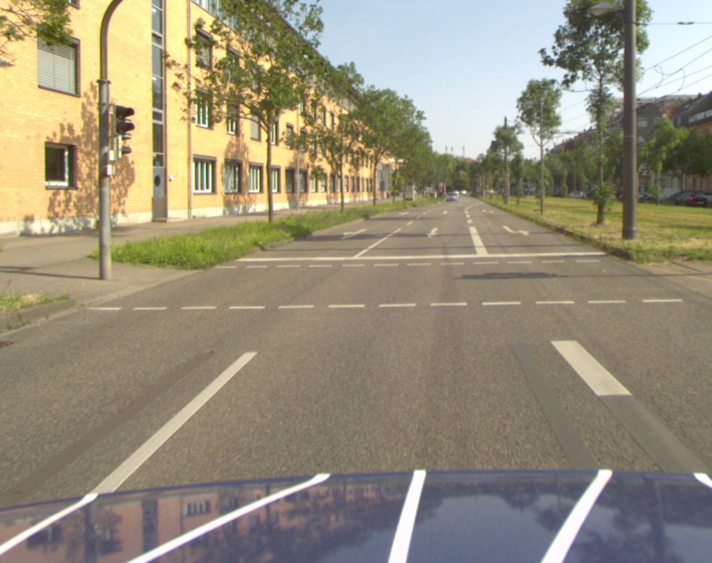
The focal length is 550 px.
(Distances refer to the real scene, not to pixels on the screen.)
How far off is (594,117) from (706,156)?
4467 cm

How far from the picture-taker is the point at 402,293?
910cm

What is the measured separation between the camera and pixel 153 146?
24.8 meters

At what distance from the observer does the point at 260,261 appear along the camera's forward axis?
1433 centimetres

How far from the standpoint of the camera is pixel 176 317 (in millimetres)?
8316

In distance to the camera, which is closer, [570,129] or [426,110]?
[426,110]

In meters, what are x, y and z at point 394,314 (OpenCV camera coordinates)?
(0.57, 0.41, 7.60)

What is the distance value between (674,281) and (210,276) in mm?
8943

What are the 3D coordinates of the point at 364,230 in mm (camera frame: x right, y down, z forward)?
(480, -2239, 23635)

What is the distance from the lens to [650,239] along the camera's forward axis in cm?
1415

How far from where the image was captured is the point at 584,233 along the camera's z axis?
15.5 metres

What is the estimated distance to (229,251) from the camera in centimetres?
1440

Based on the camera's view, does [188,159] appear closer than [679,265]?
No

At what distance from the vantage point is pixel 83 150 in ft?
67.2

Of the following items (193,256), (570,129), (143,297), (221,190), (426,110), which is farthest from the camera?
(570,129)

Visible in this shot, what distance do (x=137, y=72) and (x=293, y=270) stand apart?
15.6 m

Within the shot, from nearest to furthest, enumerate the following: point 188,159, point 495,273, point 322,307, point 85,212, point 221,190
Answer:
point 322,307
point 495,273
point 85,212
point 188,159
point 221,190

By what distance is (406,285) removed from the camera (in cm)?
990

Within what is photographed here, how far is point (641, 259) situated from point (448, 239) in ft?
25.0

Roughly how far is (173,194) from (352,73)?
12230 mm

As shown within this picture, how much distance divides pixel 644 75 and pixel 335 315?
14.9m

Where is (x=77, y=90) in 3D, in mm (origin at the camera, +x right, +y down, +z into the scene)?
(-9777, -6890, 20016)
